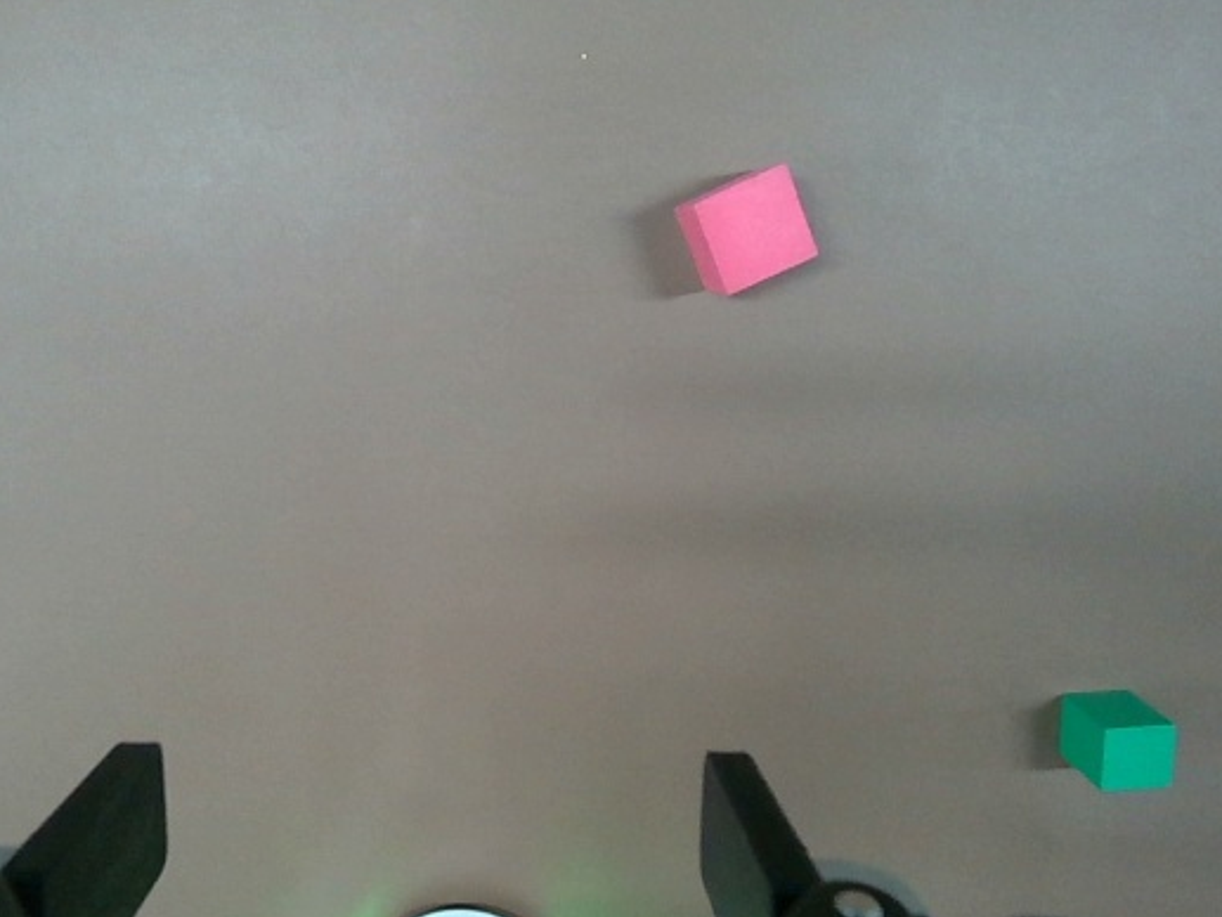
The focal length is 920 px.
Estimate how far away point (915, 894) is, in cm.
71.5
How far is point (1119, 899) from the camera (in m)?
0.714
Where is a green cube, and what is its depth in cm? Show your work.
Position in the image: (1116, 743)
Endpoints: (1119, 691), (1119, 790)
Size in the image = 790 − 691 = 99 px
True size ≈ 7.1 cm
Distance from the camera = focal length × true size / size in the image = 920 × 7.1 / 99 = 66.0 cm
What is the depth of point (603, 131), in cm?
58.8
